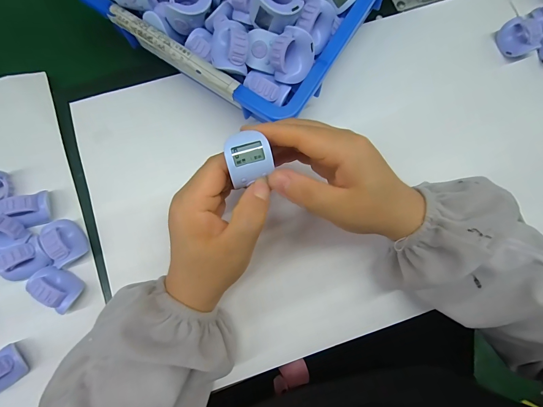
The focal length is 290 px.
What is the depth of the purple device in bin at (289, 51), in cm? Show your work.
Edges: (292, 25), (292, 84)
True span ≈ 4.9 cm
Span in the image = 84 - 25 = 59 px
Depth = focal length * true span / span in the image = 290 * 4.9 / 59 = 24.1 cm
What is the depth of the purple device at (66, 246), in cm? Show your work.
Edges: (51, 222), (75, 260)
True span ≈ 4.1 cm
Span in the image = sqrt((75 - 51)^2 + (260 - 222)^2) = 45 px
Depth = focal length * true span / span in the image = 290 * 4.1 / 45 = 26.4 cm
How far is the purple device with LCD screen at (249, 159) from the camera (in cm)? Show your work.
Edges: (240, 131), (254, 181)
True span ≈ 3.6 cm
Span in the image = sqrt((254 - 240)^2 + (181 - 131)^2) = 52 px
Depth = focal length * true span / span in the image = 290 * 3.6 / 52 = 20.1 cm
